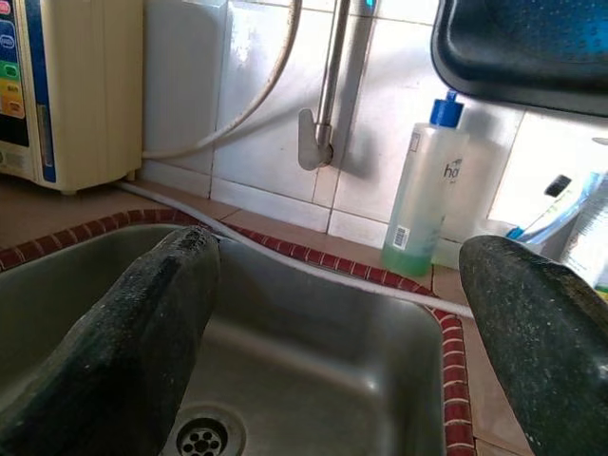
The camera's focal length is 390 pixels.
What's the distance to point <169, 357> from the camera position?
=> 0.07 meters
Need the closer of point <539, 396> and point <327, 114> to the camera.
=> point <539, 396>
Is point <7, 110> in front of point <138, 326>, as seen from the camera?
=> no
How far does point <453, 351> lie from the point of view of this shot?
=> 0.34 meters
